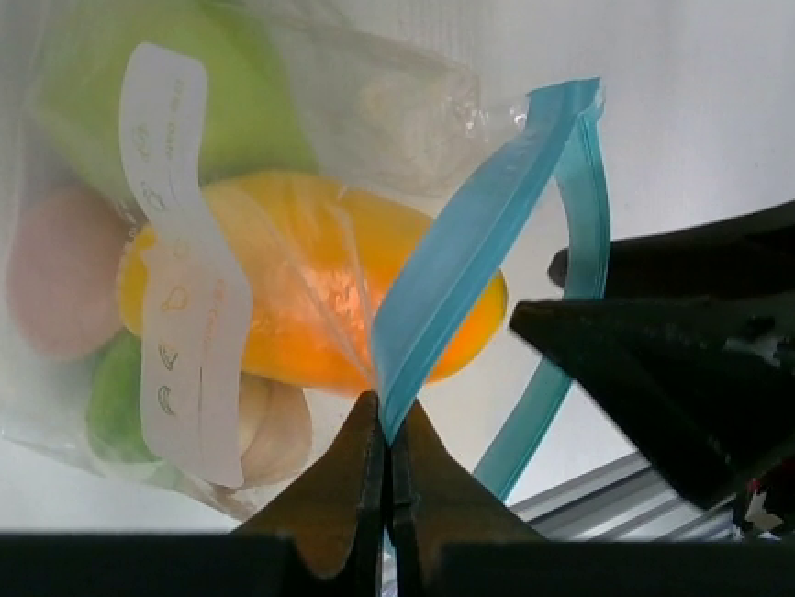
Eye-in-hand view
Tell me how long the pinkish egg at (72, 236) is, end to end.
6.2 centimetres.
